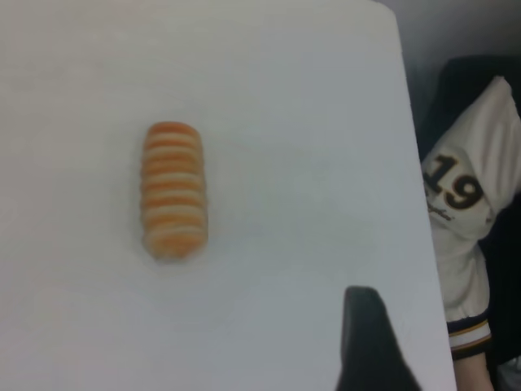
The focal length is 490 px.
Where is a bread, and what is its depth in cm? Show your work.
Position in the image: (174, 217)
Opposite edges: (142, 192), (204, 188)
Apparent size = √((204 − 142)² + (192 − 188)²) = 62 px
Real size ≈ 5.9 cm
Distance = focal length × real size / apparent size = 490 × 5.9 / 62 = 46.6 cm
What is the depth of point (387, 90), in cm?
64.0
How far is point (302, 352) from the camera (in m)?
0.461
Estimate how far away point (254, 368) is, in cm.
44.5
